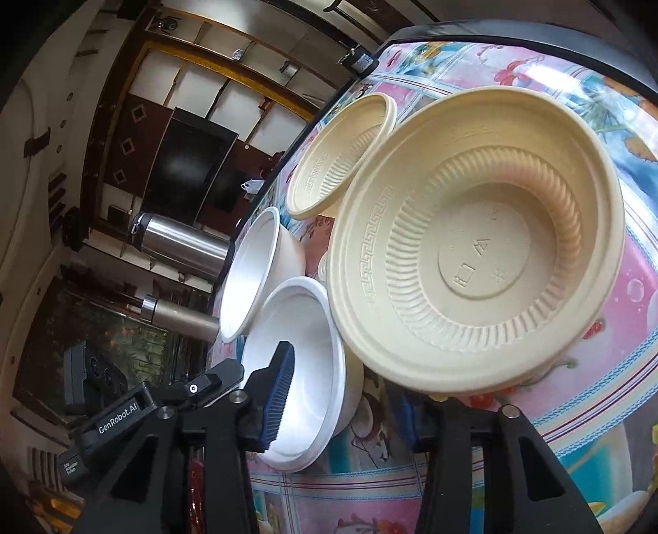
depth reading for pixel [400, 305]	12.5 centimetres
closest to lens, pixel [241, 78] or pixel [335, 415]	pixel [335, 415]
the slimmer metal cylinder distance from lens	45.8 centimetres
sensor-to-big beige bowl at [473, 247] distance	12.0 centimetres
